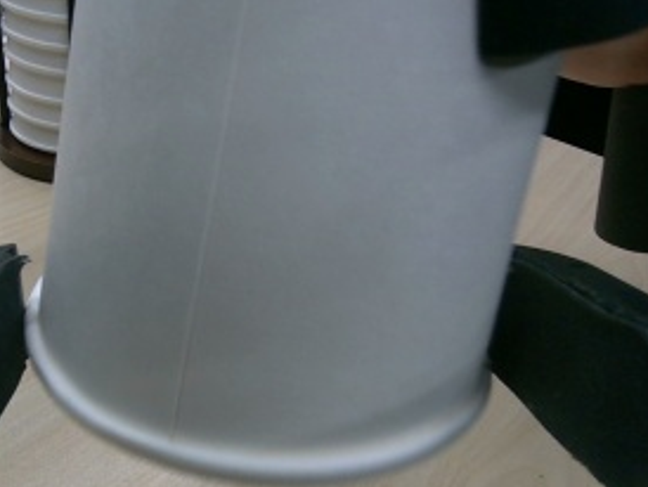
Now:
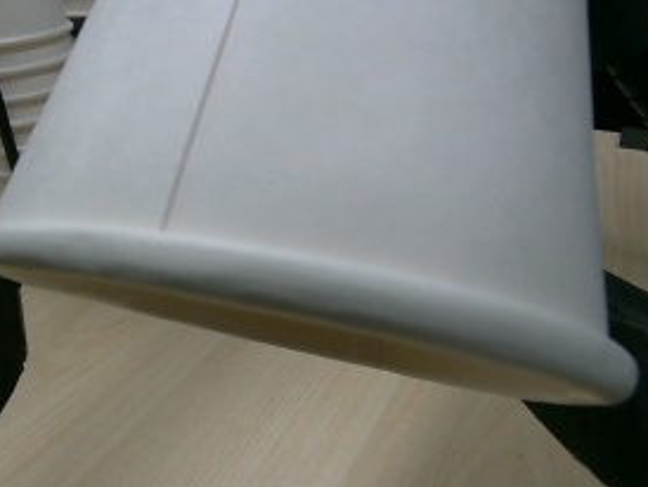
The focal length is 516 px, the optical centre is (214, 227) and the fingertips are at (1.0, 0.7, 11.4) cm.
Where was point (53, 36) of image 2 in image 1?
out of view
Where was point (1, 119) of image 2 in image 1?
[70, 13]
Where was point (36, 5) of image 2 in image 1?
out of view
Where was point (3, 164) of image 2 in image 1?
[61, 60]
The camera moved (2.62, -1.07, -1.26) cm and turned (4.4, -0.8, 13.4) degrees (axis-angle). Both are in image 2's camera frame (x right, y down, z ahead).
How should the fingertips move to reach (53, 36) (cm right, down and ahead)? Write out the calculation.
Match in image 1: out of view, so can't triangulate
Depth by eye ≈ 27.6 cm
Right of the camera = (x - centre x) · depth / focal length = (53 - 214) · 27.6 / 516 = -8.6 cm
Down from the camera = (y - centre y) · depth / focal length = (36 - 227) · 27.6 / 516 = -10.2 cm
From the fingertips = (right, down, depth) - fingertips = (-8.6, -10.2, 27.6) - (1.0, 0.7, 11.4) = (-9.6, -10.9, 16.2) cm
Is that point where the fingertips would close? no
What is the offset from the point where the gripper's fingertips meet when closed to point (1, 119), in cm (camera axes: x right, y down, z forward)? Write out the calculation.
Match in image 1: (70, 13)
Lens distortion: small
Corrected for the turn = (70, 13) rotated by (-4.4, 0.8, -13.4) degrees = (42, 95)
Shift in x = 42 - 1 = 41 px
Pixels from centre = 42 - 214 = -172 px
Depth = (focal length · move right - pixels from centre · move ahead) / shift = (516 · 2.62 - (-172) · (-1.26)) / 41 = (1351.92 - 216.72) / 41 = 1135.2 / 41 = 27.7 cm
Right of the camera = (x - centre x) · depth / focal length = (1 - 214) · 27.7 / 516 = -11.4 cm
Down from the camera = (y - centre y) · depth / focal length = (119 - 227) · 27.7 / 516 = -5.8 cm
From the fingertips = (right, down, depth) - fingertips = (-11.4, -5.8, 27.7) - (1.0, 0.7, 11.4) = (-12.4, -6.5, 16.3) cm
Is that point where the fingertips would close? no
